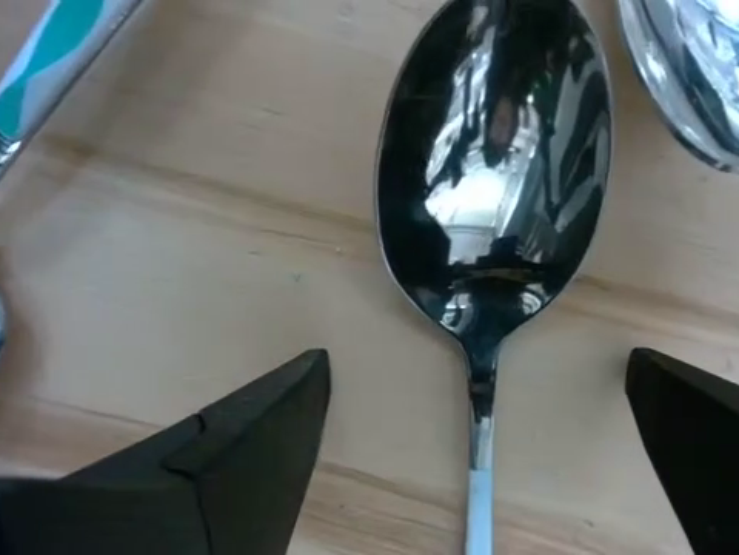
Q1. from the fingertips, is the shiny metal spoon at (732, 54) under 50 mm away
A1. No

